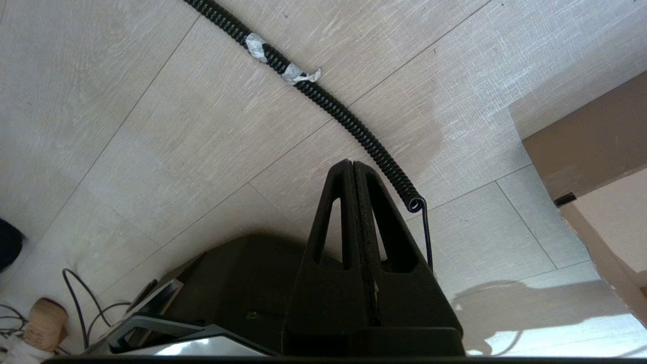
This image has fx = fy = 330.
<question>depth of the surface at 160,254
(A) 10 centimeters (B) 38 centimeters (C) 74 centimeters (D) 20 centimeters</question>
<answer>(C)</answer>
<question>Depth estimate for the surface at 205,118, please.
(A) 11 centimeters (B) 23 centimeters (C) 50 centimeters</question>
<answer>(C)</answer>
<question>From the camera, how far is the surface at 353,110?
(A) 23 centimeters (B) 43 centimeters</question>
<answer>(B)</answer>
<question>Where along the depth axis is the surface at 418,112, counting from the camera?
(A) 70 centimeters (B) 41 centimeters (C) 24 centimeters (D) 120 centimeters</question>
<answer>(B)</answer>
<question>I'd like the distance from the camera to the surface at 470,24.
(A) 19 centimeters (B) 34 centimeters</question>
<answer>(B)</answer>
